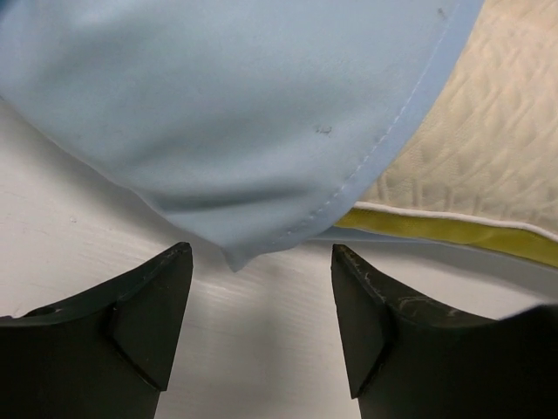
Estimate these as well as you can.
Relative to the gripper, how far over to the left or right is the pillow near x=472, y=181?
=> 82 millimetres to the right
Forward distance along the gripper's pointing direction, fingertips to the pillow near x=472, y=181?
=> 11 millimetres
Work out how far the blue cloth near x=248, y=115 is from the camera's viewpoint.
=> 113 millimetres
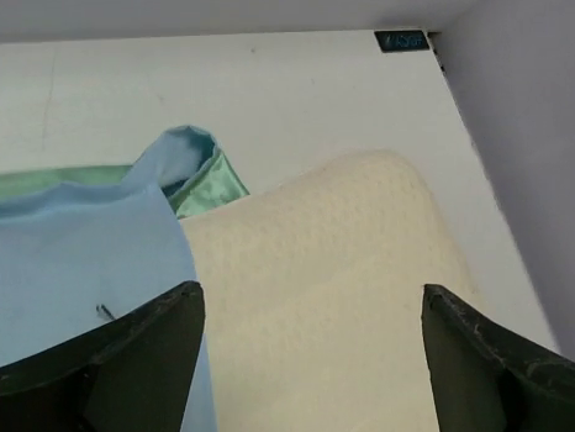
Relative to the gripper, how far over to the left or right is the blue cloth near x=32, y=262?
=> 185 millimetres to the left
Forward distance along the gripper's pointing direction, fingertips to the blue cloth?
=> 101 millimetres
